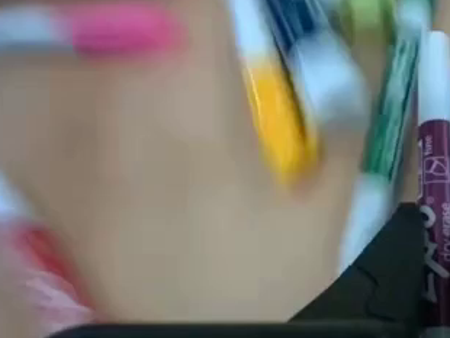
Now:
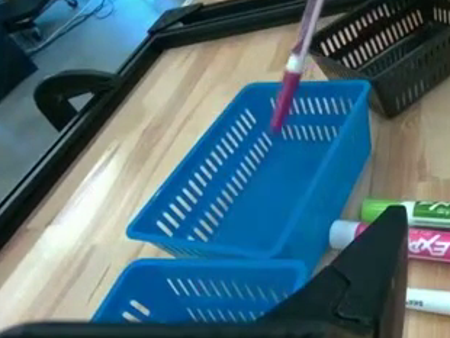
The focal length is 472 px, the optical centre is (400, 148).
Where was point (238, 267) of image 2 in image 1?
out of view
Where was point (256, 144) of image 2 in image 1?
out of view
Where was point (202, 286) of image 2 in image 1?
out of view
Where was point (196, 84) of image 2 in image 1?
out of view
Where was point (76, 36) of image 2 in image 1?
out of view
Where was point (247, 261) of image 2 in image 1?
out of view
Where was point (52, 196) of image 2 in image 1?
out of view
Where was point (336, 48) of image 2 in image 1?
out of view
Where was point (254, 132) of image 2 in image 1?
out of view
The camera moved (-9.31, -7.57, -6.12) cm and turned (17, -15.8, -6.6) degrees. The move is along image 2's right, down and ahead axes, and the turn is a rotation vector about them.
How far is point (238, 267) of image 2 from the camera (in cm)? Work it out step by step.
In image 1: out of view, so can't triangulate
Estimated depth ≈ 24.2 cm
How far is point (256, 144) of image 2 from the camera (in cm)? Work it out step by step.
In image 1: out of view, so can't triangulate
Estimated depth ≈ 38.2 cm
